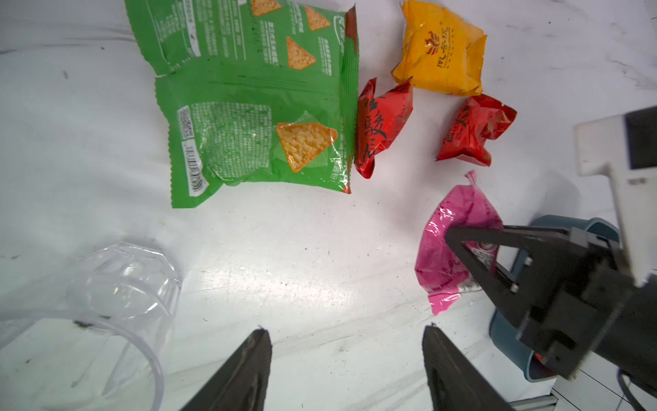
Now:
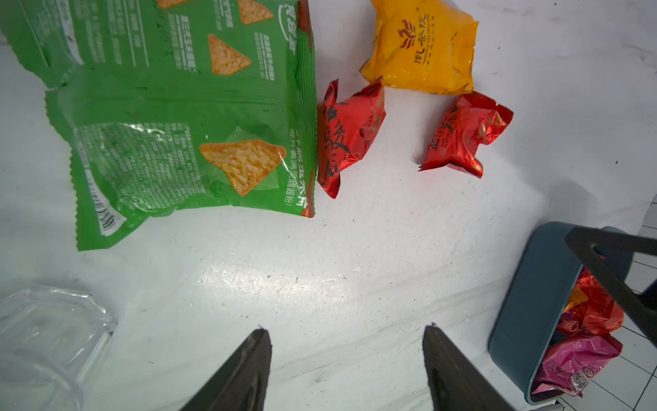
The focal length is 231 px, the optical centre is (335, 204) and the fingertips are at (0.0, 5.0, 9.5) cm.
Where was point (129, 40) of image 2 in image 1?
[233, 39]
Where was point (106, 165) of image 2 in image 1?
[207, 136]
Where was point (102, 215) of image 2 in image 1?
[195, 178]
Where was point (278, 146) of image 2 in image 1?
[331, 129]
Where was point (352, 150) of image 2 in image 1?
[388, 136]
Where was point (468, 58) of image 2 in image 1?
[478, 65]
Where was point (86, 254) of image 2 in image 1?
[165, 217]
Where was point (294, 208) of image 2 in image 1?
[337, 184]
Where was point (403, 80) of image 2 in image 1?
[427, 81]
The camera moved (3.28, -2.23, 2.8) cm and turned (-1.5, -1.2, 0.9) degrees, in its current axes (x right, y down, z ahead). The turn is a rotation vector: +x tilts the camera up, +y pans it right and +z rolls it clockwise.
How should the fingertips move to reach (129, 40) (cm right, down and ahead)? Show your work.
Match in image 1: (233, 39)
Lens distortion: small
Corrected for the turn = (233, 39) rotated by (1.5, 1.2, -0.9) degrees = (234, 33)
Disparity in x = 234 − 129 = 105 px
Pixels from centre = 234 − 335 = -101 px
Depth = (focal length × move right − pixels from centre × move ahead) / disparity = (231 × 3.28 − (-101) × 2.8) / 105 = (757.68 − (-282.8)) / 105 = 1040.48 / 105 = 9.9 cm
Right of the camera ≈ -8.9 cm
Down from the camera ≈ -6.6 cm
From the fingertips = (right, down, depth) − fingertips = (-8.9, -6.6, 9.9) − (0.0, 5.0, 9.5) = (-8.9, -11.6, 0.4) cm
Is that point where the fingertips would close? no
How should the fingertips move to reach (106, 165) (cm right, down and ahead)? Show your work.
Match in image 1: (207, 136)
Lens distortion: small
Corrected for the turn = (207, 136) rotated by (1.5, 1.2, -0.9) degrees = (211, 132)
Disparity in x = 211 − 106 = 105 px
Pixels from centre = 211 − 335 = -124 px
Depth = (focal length × move right − pixels from centre × move ahead) / disparity = (231 × 3.28 − (-124) × 2.8) / 105 = (757.68 − (-347.2)) / 105 = 1104.88 / 105 = 10.5 cm
Right of the camera = (x − centre x) × depth / focal length = (106 − 335) × 10.5 / 231 = -10.4 cm
Down from the camera = (y − centre y) × depth / focal length = (165 − 204) × 10.5 / 231 = -1.8 cm
From the fingertips = (right, down, depth) − fingertips = (-10.4, -1.8, 10.5) − (0.0, 5.0, 9.5) = (-10.4, -6.8, 1.0) cm
Is that point where the fingertips would close? no
